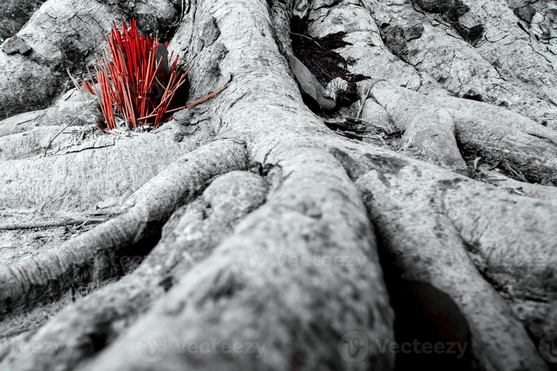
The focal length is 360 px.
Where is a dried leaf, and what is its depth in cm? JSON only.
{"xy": [303, 76], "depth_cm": 69.9}
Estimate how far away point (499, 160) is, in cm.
48.4
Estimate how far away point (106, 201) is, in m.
0.49
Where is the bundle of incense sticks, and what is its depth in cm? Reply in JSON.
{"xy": [136, 79], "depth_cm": 57.4}
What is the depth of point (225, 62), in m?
0.63
